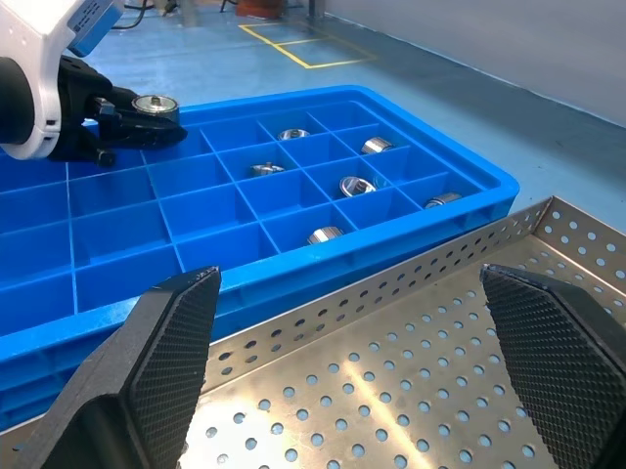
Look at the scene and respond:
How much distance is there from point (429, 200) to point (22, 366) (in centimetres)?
27.6

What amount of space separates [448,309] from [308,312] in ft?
0.36

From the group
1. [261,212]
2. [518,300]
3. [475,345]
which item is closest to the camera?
[518,300]

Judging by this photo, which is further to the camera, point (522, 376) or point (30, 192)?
point (30, 192)

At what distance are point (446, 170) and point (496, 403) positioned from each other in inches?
7.61

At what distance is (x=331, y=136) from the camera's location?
365mm

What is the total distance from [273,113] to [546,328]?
344 mm

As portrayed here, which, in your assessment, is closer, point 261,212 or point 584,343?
point 584,343

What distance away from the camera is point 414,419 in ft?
0.69

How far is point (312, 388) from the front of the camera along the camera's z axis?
221mm

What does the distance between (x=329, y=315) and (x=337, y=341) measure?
0.02m

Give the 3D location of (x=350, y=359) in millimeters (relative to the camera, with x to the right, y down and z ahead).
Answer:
(24, 78, 238)

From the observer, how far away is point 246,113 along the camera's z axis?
1.218 ft

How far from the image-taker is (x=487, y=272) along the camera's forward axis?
0.10 meters

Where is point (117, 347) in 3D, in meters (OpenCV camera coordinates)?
(-0.032, 0.019, 0.063)

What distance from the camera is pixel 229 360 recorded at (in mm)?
208

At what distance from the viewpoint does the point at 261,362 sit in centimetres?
22.7

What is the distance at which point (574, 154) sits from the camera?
45.5cm

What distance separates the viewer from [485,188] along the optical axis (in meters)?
0.31

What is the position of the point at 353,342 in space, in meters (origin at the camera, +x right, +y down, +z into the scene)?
(0.027, 0.070, 0.245)

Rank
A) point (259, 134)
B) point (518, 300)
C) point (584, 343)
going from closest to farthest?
point (584, 343) < point (518, 300) < point (259, 134)

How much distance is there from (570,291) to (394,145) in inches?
12.94

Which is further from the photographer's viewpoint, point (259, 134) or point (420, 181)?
point (259, 134)
